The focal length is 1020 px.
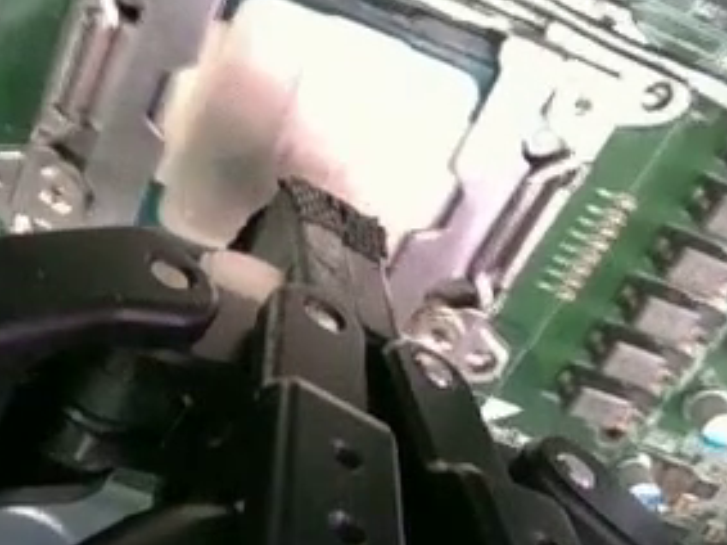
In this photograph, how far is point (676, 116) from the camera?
0.553 ft

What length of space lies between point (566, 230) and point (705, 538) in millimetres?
82

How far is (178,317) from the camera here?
0.341 feet

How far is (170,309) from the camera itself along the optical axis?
0.104m

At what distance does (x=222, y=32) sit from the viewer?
0.150 metres

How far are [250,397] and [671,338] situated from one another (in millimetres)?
103

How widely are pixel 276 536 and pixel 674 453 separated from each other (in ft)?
0.480

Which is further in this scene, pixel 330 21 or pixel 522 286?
pixel 522 286

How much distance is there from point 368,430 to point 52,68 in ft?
0.285

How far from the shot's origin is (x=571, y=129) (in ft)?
0.539

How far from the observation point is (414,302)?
17.6 cm

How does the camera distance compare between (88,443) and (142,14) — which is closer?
(88,443)

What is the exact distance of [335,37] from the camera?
15.1 cm

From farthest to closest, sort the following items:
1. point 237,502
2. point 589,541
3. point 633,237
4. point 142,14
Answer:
point 633,237, point 142,14, point 589,541, point 237,502

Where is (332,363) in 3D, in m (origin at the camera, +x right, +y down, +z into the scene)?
(-0.003, 0.010, 0.110)

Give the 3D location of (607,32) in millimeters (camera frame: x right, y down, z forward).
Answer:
(36, -36, 159)

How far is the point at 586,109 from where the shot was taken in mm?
163

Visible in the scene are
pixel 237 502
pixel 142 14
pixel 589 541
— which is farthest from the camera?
pixel 142 14

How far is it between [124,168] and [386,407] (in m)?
0.066

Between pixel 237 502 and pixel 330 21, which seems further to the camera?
pixel 330 21

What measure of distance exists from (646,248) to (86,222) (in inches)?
3.74

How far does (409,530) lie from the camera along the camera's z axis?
105mm

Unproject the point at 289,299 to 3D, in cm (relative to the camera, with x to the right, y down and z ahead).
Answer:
(-0.9, 0.3, 11.7)
